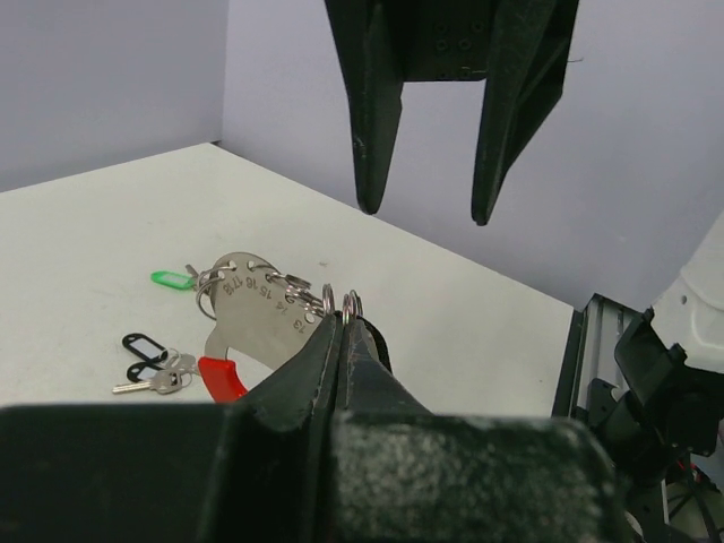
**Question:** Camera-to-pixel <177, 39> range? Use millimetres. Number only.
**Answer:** 701

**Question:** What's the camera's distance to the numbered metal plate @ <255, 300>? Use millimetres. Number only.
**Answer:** 166

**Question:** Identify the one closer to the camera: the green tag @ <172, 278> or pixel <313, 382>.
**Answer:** pixel <313, 382>

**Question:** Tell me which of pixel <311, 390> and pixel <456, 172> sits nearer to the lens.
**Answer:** pixel <311, 390>

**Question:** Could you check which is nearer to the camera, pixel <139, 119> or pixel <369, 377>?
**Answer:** pixel <369, 377>

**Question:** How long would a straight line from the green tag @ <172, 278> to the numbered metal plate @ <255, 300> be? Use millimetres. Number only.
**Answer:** 369

